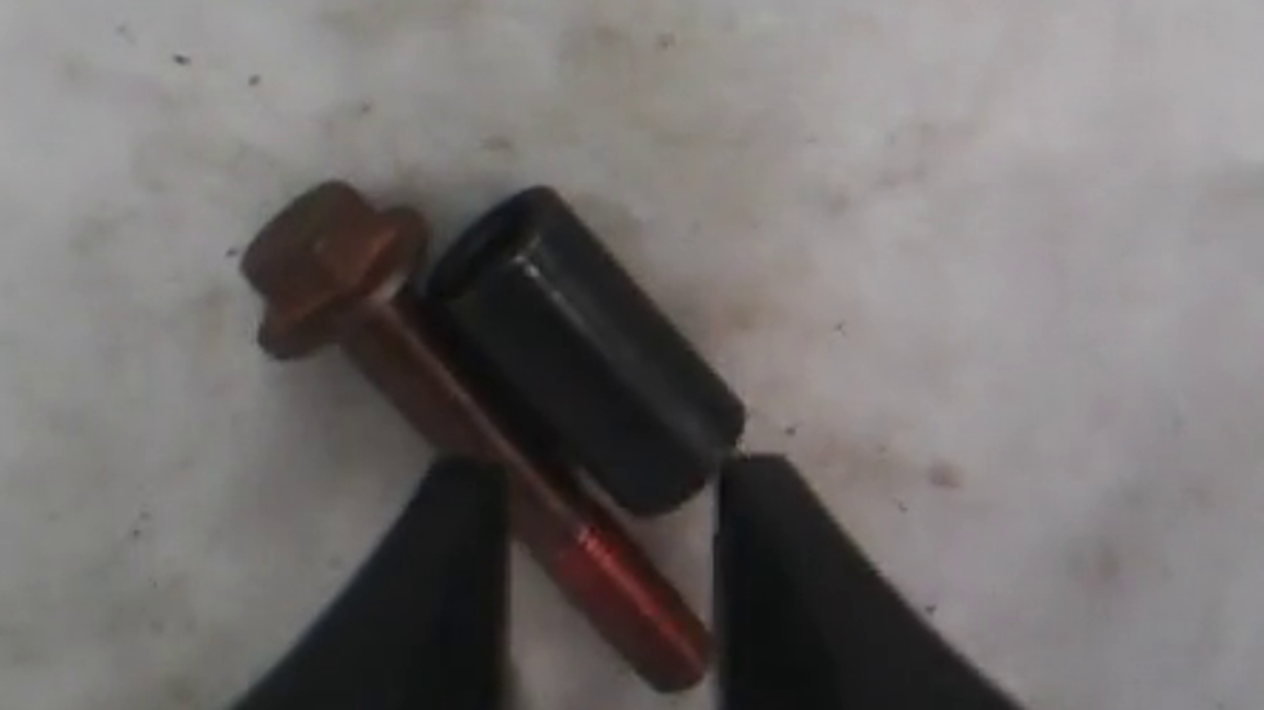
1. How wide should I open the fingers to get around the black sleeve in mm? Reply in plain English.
About 18 millimetres across.
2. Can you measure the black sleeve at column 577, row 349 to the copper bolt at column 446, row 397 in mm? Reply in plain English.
About 15 millimetres, straight-line.
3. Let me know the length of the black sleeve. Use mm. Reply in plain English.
Around 36 millimetres long.
